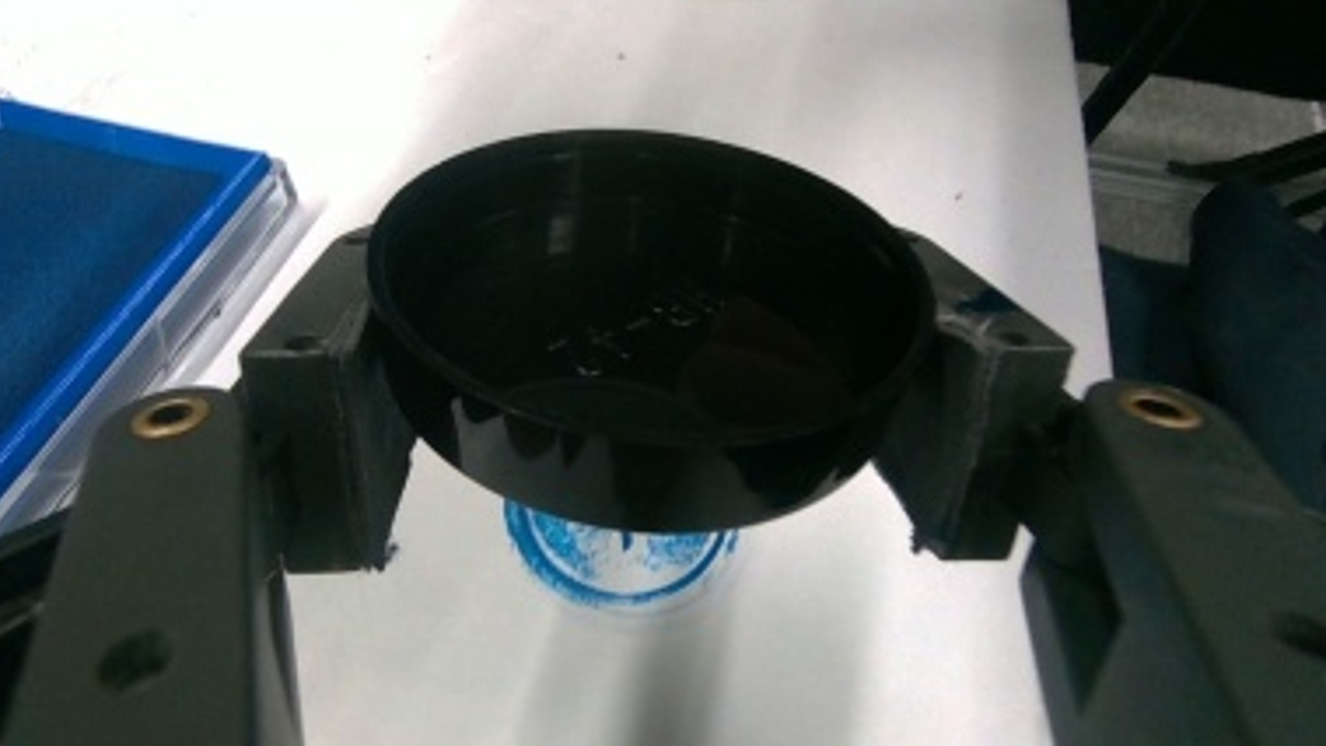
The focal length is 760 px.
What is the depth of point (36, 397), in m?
0.142
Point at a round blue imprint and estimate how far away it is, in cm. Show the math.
Location: (628, 572)
Opposite edges: (520, 550), (711, 576)
Size in the image = √((711 − 520)² + (576 − 550)²) = 193 px
Actual size ≈ 3.4 cm
Distance from the camera = focal length × actual size / size in the image = 760 × 3.4 / 193 = 13.4 cm
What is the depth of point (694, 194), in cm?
8.7
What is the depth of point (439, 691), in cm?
12.4
